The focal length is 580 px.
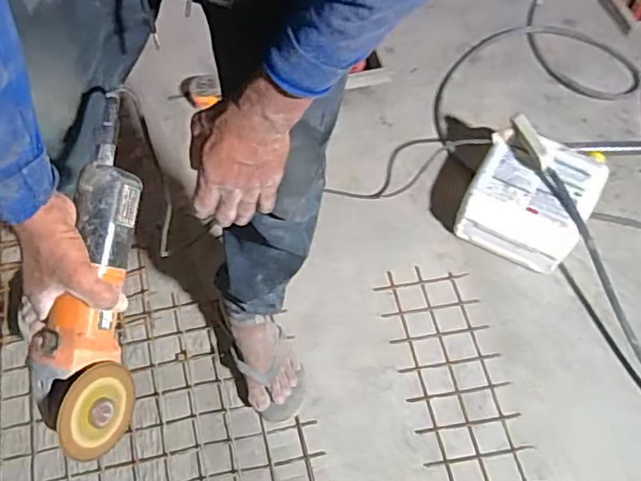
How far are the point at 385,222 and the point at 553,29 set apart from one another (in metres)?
0.730

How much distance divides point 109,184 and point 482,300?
76.9 cm

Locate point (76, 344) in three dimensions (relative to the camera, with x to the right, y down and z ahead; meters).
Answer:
(-0.226, 0.097, 0.515)

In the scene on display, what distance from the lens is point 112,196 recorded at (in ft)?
1.767

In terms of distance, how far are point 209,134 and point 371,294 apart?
614mm

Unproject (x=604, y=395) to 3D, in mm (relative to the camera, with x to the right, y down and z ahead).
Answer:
(474, 266, 991)

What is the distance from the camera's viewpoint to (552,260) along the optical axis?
1094 mm

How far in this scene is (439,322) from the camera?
1.072m

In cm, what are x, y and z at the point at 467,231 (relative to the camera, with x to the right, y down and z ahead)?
(27.4, -1.0, 113.9)

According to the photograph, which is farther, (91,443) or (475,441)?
(475,441)

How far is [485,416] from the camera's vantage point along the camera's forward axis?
3.189 feet

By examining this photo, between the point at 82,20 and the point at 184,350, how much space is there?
607 millimetres

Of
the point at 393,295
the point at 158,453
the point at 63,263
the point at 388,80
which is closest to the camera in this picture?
the point at 63,263

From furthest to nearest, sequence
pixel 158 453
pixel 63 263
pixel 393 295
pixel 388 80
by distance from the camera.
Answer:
1. pixel 388 80
2. pixel 393 295
3. pixel 158 453
4. pixel 63 263

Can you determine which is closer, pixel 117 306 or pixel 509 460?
pixel 117 306

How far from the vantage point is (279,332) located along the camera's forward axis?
100.7 cm

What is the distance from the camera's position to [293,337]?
1017 mm

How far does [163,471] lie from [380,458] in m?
0.355

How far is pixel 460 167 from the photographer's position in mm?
1259

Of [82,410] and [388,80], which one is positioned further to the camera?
[388,80]

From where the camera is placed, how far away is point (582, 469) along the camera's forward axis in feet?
3.042

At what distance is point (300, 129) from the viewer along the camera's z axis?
1.962ft

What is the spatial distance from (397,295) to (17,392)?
711 millimetres
